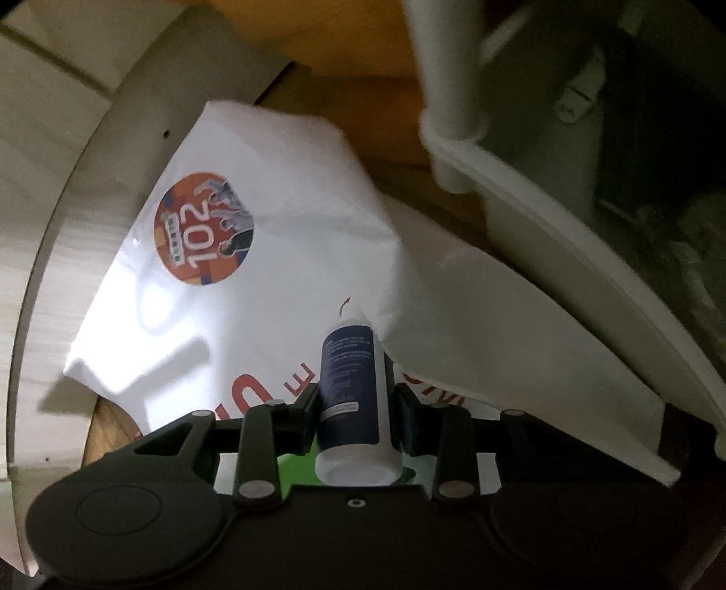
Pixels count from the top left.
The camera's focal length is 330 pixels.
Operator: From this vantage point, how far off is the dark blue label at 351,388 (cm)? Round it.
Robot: Around 12 cm.
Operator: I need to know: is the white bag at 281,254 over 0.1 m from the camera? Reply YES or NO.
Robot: YES.
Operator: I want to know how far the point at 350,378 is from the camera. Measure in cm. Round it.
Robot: Around 12 cm.
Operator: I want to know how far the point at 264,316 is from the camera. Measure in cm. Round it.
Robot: Around 22 cm.
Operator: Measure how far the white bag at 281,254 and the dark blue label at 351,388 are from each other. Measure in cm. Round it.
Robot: Around 13 cm.
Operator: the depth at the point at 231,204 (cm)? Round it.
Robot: Around 22 cm.
